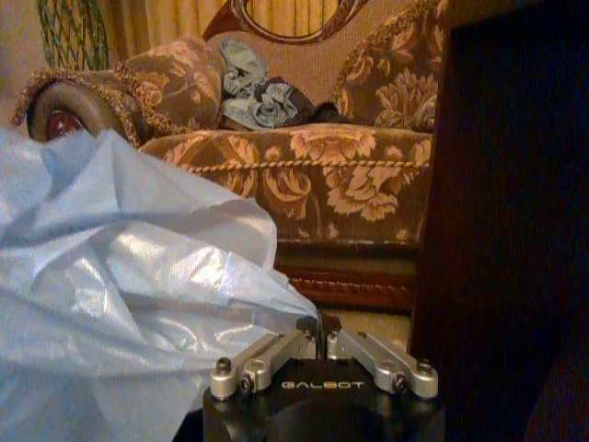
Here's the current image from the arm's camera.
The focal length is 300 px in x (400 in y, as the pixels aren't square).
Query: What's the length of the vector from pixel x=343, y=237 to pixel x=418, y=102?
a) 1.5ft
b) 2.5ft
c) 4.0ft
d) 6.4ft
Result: b) 2.5ft
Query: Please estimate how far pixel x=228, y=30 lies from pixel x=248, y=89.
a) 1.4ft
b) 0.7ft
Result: a) 1.4ft
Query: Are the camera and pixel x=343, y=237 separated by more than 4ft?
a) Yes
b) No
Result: b) No
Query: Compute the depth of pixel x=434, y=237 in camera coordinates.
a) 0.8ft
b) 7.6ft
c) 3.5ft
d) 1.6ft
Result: d) 1.6ft
